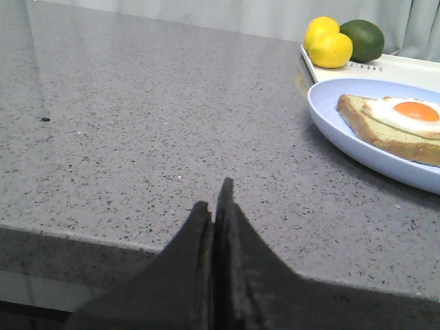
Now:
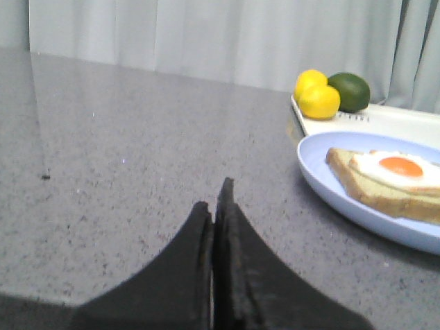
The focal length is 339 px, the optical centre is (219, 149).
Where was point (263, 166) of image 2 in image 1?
[271, 113]
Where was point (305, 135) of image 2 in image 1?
[315, 82]
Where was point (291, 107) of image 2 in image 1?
[300, 56]
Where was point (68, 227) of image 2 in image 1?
[70, 166]
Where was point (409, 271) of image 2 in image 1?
[421, 213]
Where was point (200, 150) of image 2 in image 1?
[205, 97]
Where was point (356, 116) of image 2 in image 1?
[368, 66]
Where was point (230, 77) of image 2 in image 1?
[236, 26]
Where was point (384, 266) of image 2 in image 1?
[395, 207]
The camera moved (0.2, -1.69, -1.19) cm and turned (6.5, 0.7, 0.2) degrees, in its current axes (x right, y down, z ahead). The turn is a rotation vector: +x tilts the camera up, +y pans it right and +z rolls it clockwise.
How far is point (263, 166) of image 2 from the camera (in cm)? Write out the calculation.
Same point in image 1: (271, 113)
Lens distortion: small
With the camera's turn undone = (271, 113) rotated by (-6.5, -0.7, -0.2) degrees = (266, 151)
Shift in y = 151 - 166 = -15 px
Pixels from centre = 151 - 149 = 2 px
Depth = (focal length * move down - pixels from centre * move ahead) / shift = (339 * (-1.69) - 2 * (-1.19)) / (-15) = (-572.91 - (-2.38)) / (-15) = -570.53 / (-15) = 38.0 cm
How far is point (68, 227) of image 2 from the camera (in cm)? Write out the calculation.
Same point in image 1: (70, 166)
Lens distortion: small
With the camera's turn undone = (70, 166) rotated by (-6.5, -0.7, -0.2) degrees = (63, 206)
Shift in y = 206 - 227 = -21 px
Pixels from centre = 206 - 149 = 57 px
Depth = (focal length * move down - pixels from centre * move ahead) / shift = (339 * (-1.69) - 57 * (-1.19)) / (-21) = (-572.91 - (-67.83)) / (-21) = -505.08 / (-21) = 24.1 cm
